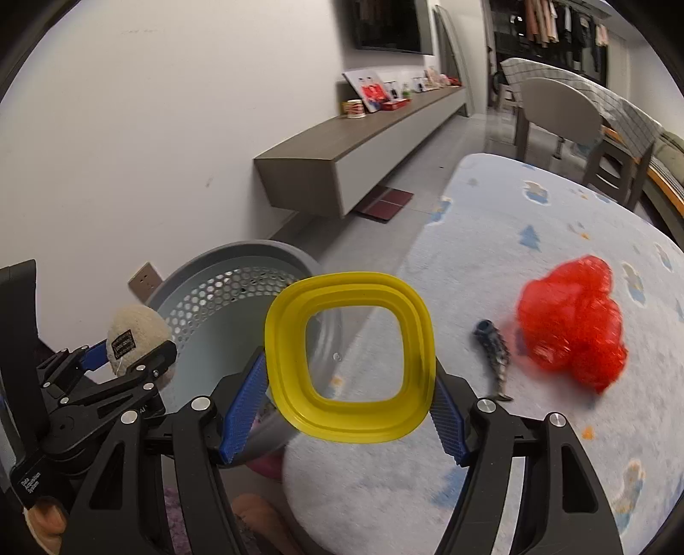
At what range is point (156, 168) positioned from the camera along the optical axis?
506 millimetres

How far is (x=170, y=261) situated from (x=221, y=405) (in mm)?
740

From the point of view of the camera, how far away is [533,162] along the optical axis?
4.921 ft

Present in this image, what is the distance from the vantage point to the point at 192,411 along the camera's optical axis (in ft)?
0.224

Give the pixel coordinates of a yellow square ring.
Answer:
(349, 357)

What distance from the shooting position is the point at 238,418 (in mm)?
77

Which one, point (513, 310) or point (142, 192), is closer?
point (513, 310)

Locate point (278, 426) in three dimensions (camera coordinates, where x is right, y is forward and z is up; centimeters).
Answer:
(-4.7, 16.8, -9.7)

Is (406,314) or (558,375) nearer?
(406,314)

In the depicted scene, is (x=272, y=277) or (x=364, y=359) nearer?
(x=364, y=359)

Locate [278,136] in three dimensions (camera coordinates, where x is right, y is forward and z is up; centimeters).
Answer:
(-23.8, 81.5, 56.5)

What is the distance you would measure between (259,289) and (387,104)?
1.138 meters

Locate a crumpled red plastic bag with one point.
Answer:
(569, 329)

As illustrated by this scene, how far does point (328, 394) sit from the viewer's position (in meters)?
0.198

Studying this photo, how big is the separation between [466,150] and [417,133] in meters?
0.723

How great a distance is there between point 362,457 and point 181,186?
0.759 m

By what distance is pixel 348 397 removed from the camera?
19.5 cm

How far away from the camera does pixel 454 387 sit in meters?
0.086

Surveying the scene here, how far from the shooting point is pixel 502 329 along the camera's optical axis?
21.1 cm
